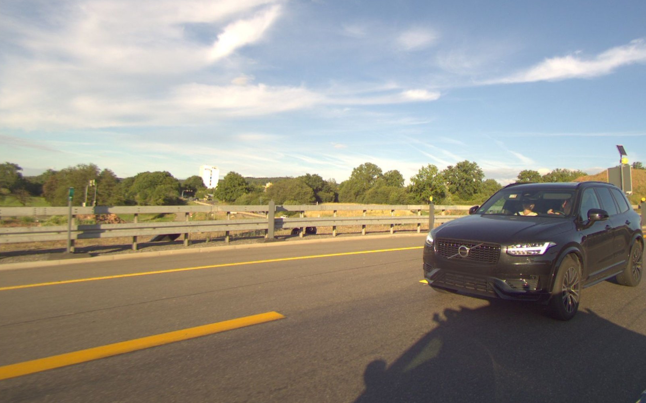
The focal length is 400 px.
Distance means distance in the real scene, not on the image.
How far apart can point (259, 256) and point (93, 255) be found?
3.70 meters

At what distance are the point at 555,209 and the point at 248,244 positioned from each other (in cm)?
780

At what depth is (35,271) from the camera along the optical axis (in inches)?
303

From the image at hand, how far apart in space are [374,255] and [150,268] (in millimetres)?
5046

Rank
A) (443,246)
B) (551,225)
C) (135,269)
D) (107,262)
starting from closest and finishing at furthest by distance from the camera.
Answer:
(551,225) → (443,246) → (135,269) → (107,262)

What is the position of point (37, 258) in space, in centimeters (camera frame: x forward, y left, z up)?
(863, 602, -115)

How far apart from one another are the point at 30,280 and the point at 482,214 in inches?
297

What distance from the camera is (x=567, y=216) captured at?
5.49 m

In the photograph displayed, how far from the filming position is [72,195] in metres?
8.75

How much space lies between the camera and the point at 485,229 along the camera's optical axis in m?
5.22

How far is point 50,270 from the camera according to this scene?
785 centimetres

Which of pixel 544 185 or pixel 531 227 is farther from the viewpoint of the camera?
pixel 544 185

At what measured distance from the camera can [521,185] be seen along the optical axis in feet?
22.2

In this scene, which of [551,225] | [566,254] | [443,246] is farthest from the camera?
[443,246]

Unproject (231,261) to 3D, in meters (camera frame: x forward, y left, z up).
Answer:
(8.90, 2.00, -1.28)

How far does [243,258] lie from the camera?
9.37 m

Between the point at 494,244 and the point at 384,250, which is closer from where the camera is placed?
the point at 494,244

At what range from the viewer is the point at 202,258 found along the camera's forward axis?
9.33m

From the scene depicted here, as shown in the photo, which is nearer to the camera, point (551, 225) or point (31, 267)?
point (551, 225)

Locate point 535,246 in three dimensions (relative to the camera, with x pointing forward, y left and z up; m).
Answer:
(4.77, -2.59, -0.53)

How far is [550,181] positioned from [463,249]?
243 centimetres

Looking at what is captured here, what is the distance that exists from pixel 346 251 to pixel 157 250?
4787 millimetres

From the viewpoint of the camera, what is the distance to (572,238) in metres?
4.74
